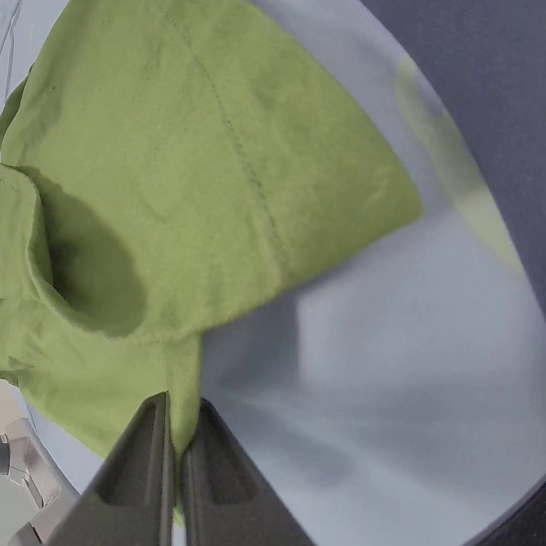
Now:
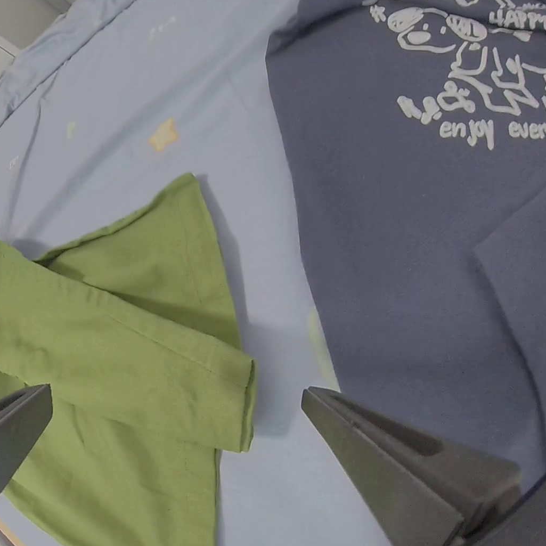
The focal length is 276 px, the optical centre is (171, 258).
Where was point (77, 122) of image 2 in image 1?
[34, 26]
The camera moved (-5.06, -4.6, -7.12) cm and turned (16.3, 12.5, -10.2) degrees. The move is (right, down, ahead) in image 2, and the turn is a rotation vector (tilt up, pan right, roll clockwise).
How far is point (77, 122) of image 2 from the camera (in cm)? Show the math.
Same point in image 1: (34, 26)
Lens distortion: too large to triangulate
Depth by eye ≈ 37.7 cm
